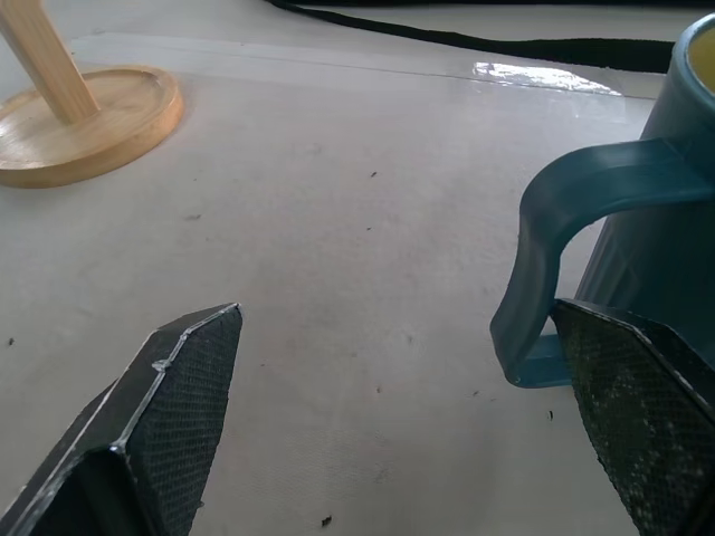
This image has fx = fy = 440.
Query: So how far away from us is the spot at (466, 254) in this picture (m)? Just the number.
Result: 0.169
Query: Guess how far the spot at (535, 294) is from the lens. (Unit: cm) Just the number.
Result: 9.0
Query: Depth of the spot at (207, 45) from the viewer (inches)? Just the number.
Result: 12.4
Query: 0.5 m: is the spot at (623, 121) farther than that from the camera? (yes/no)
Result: No.
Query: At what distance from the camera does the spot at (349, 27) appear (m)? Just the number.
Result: 0.319
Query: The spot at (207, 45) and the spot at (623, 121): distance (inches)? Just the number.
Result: 10.8
